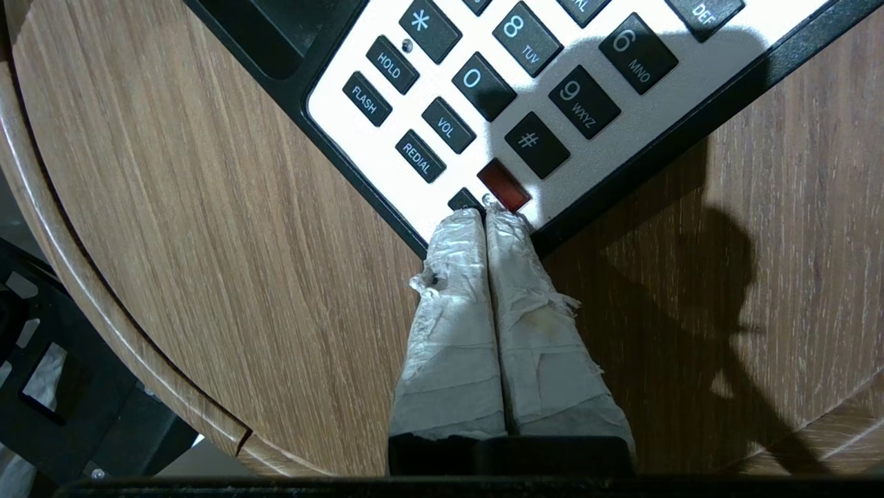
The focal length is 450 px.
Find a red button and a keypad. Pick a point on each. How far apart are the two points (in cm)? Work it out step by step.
Red button: pixel (504, 185), depth ≈ 12.0 cm
Keypad: pixel (525, 83), depth ≈ 10.8 cm
Offset across the image ≈ 2.3 cm
Depth offset = 12.0 - 10.8 = 1.2 cm
Total distance = sqrt(offset across the image^2 + depth offset^2) = sqrt(2.3^2 + 1.2^2) = 2.6 cm
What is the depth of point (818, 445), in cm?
15.0
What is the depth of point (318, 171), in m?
0.175
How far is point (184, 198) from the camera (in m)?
0.198
